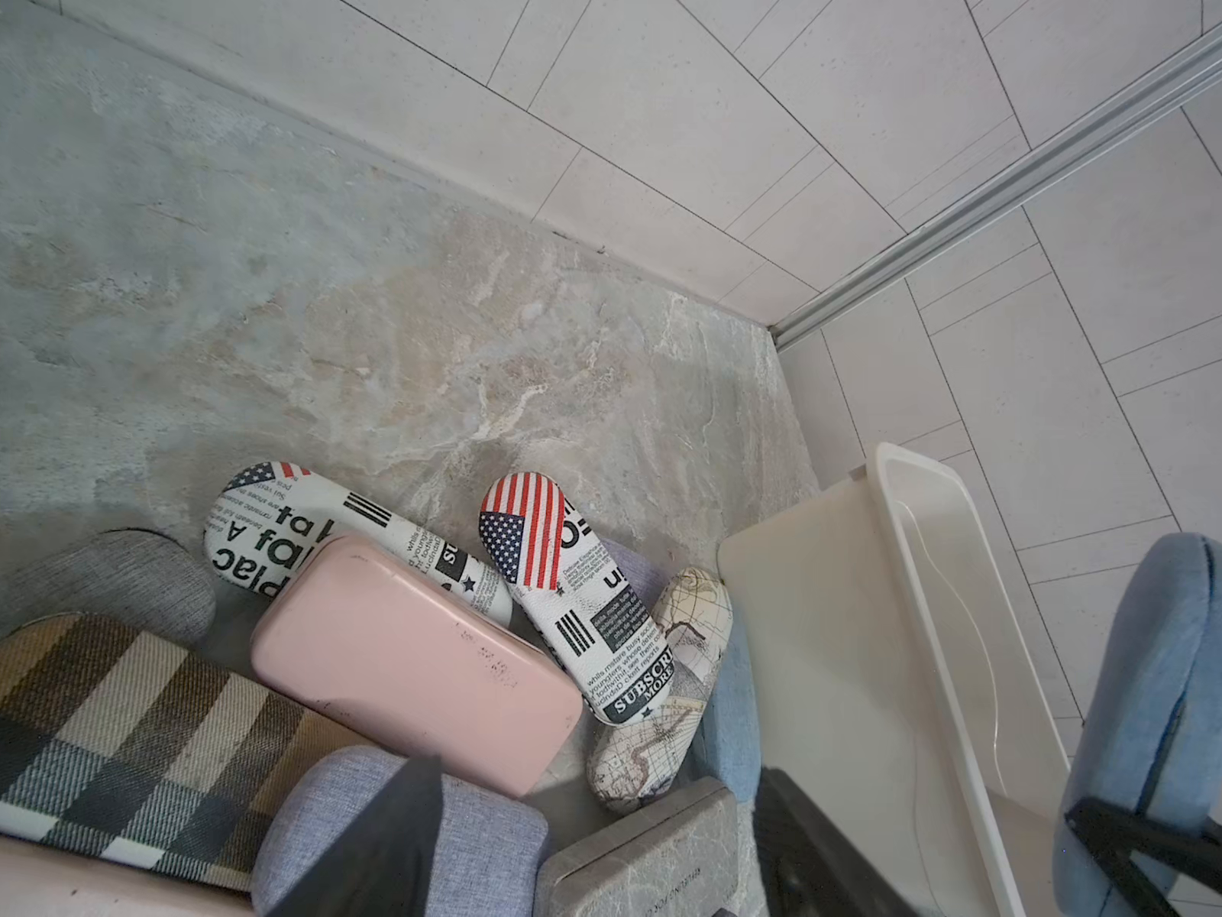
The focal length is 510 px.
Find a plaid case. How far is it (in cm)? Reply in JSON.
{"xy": [101, 746], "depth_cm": 16.3}
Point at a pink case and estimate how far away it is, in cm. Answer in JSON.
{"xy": [366, 644], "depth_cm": 23.2}
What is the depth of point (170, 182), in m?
0.28
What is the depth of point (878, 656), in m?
0.35
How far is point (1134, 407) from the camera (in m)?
0.51
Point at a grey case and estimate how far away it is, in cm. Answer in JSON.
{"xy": [657, 867], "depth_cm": 28.1}
